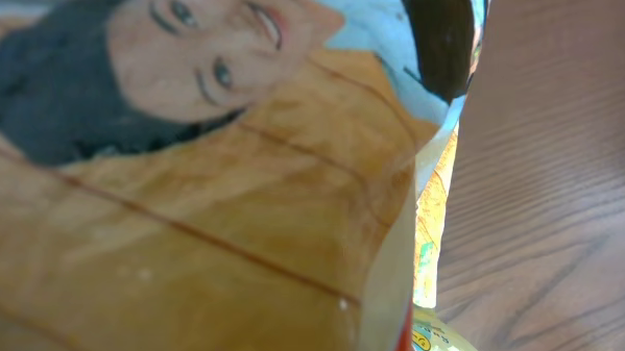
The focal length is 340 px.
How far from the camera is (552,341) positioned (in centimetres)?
24.0

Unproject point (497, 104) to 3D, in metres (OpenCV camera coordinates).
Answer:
(0.094, -0.036, 0.171)

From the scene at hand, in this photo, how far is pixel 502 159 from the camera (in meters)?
0.183

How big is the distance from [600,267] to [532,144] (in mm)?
127

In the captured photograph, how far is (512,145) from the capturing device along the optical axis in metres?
0.182

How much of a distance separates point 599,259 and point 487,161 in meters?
0.137

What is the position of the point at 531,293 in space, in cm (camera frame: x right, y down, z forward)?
(14.5, 7.8, 22.0)

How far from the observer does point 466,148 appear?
0.173m

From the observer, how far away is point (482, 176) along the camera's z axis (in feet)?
0.596

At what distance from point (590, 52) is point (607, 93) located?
0.031 metres

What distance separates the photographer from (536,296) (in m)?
0.222

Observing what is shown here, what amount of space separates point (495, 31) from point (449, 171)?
7.0cm

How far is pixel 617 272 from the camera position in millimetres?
243

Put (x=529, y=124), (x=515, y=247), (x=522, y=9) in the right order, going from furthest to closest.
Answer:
(x=515, y=247) → (x=529, y=124) → (x=522, y=9)

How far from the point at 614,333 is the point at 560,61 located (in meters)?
0.232

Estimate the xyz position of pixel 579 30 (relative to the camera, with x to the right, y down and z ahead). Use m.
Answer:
(0.139, -0.076, 0.173)

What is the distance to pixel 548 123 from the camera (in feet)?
0.607

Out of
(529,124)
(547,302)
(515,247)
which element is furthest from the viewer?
(547,302)

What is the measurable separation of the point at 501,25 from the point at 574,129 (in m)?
0.083

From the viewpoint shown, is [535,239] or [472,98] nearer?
[472,98]

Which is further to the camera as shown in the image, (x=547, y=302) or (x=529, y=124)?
(x=547, y=302)

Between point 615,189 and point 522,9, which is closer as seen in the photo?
point 522,9

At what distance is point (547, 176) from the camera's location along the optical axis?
196 mm
